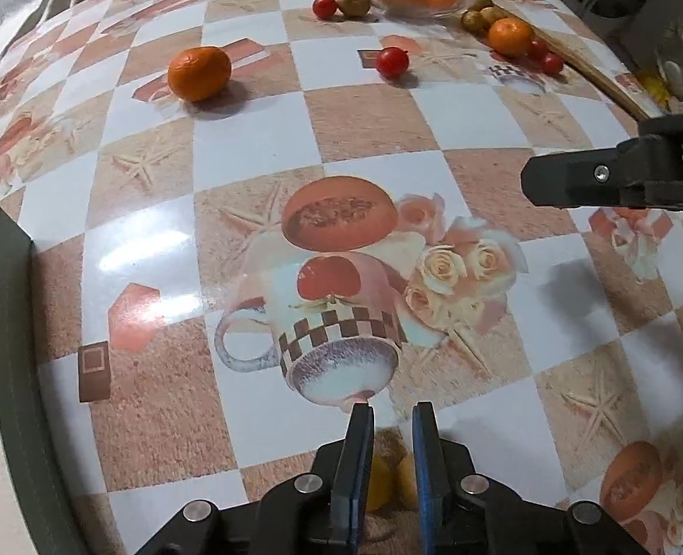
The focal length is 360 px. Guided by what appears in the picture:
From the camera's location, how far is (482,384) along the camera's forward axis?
0.454 feet

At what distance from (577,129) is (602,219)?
0.084m

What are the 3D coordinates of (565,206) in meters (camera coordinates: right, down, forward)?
(0.076, -0.027, 0.107)

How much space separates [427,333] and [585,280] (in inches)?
3.83

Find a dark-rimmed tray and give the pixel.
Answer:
(9, 331)

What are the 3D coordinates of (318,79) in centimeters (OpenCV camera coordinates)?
(-1.8, -12.5, 20.5)

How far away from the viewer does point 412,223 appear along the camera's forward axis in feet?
0.545

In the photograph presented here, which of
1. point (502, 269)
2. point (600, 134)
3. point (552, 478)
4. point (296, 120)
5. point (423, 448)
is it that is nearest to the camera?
point (423, 448)

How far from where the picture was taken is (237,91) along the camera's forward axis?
0.651 ft

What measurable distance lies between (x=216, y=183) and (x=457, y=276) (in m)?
0.125

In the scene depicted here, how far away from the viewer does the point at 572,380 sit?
140mm

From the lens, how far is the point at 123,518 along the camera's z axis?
10.8cm

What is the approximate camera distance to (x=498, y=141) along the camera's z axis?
195 mm

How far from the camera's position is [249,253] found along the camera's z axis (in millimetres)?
156

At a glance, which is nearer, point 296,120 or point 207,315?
point 207,315

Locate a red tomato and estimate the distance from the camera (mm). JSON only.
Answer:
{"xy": [392, 61], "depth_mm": 197}

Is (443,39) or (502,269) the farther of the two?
(443,39)

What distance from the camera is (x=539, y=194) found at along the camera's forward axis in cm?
11.3

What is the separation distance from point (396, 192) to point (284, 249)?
61 mm
